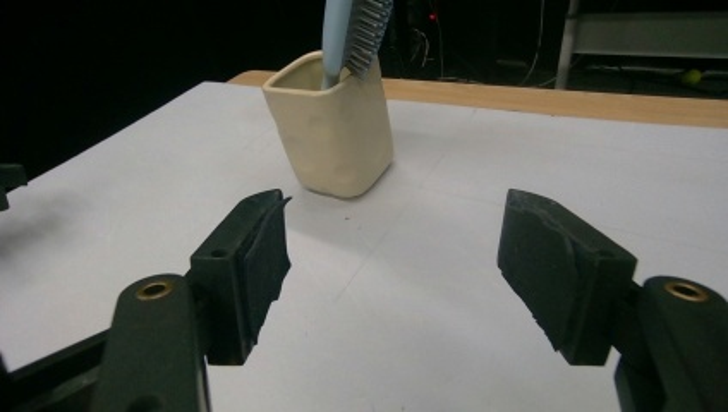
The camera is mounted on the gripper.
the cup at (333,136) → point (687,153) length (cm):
29.0
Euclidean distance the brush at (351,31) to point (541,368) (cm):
24.5
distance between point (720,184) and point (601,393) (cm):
20.0
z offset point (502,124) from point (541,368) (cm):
18.9
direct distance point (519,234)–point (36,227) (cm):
51.6
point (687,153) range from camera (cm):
30.3
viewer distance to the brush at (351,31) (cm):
26.3
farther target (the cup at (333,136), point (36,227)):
point (36,227)
